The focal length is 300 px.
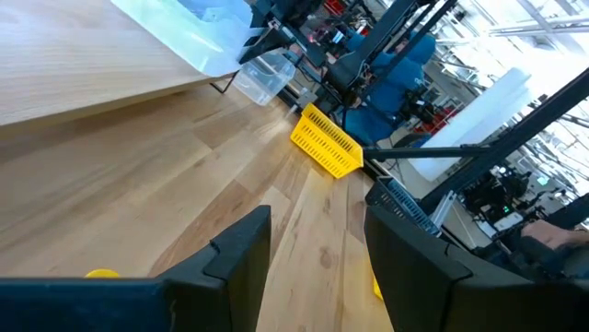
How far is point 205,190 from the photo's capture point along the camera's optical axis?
0.322 metres

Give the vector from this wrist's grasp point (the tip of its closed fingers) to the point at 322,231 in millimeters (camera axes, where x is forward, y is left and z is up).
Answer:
(314, -27, -69)

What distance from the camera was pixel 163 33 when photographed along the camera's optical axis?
375mm

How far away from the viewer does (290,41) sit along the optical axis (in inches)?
16.98

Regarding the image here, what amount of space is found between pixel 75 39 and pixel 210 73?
0.556ft

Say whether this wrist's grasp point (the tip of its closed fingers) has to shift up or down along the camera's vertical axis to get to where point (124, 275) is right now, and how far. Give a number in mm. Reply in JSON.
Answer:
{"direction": "down", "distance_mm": 55}

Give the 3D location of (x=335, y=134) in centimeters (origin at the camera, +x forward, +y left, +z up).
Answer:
(66.1, -8.6, 7.6)

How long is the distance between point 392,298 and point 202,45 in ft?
1.243

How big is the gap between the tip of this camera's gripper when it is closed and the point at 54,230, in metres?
0.195

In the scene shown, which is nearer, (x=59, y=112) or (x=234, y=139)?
(x=59, y=112)

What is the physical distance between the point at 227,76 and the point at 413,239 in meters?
0.467

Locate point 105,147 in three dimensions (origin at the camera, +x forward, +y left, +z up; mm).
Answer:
(272, 176, 20)

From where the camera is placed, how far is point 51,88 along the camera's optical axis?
218mm

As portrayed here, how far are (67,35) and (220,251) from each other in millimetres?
316

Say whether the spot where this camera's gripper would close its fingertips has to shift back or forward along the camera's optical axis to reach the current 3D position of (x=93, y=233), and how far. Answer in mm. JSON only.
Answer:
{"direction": "forward", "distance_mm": 103}

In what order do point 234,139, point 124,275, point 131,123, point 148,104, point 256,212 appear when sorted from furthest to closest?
point 234,139 > point 148,104 > point 131,123 > point 124,275 > point 256,212

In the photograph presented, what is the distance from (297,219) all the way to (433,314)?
0.338m

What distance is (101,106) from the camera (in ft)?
0.810

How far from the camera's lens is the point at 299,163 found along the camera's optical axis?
1.735 ft

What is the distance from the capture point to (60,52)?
25.2 centimetres

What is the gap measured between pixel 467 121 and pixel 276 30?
342.0 centimetres

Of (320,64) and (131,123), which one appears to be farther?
(320,64)

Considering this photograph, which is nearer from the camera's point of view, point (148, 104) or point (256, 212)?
point (256, 212)

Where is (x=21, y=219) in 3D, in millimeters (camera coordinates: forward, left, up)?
(189, 176, -33)

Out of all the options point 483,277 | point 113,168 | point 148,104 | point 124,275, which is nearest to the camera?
point 483,277

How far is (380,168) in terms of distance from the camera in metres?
0.766

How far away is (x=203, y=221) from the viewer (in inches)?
11.38
